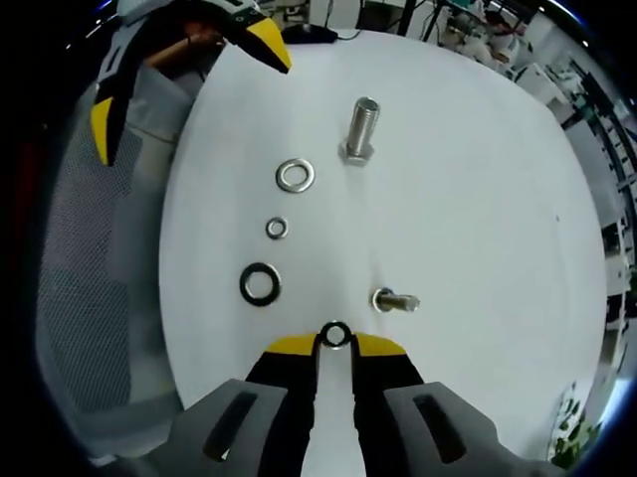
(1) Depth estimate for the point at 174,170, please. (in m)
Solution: About 0.182 m from the camera.
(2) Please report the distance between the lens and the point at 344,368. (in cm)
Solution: Roughly 14.8 cm from the viewpoint.
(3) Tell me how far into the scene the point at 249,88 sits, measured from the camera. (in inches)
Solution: The point at 249,88 sits about 8.4 in away.
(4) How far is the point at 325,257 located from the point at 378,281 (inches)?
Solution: Around 1.8 in, point to point.
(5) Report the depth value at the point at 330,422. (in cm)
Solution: It's roughly 13.4 cm from the lens.
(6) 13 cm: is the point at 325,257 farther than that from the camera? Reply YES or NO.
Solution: YES
